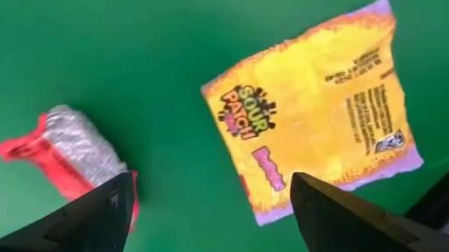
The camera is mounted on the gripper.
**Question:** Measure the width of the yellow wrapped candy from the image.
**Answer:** Edge to edge, the yellow wrapped candy spans 3.0 inches.

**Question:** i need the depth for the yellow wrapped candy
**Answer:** The yellow wrapped candy sits 4.7 inches from the camera.

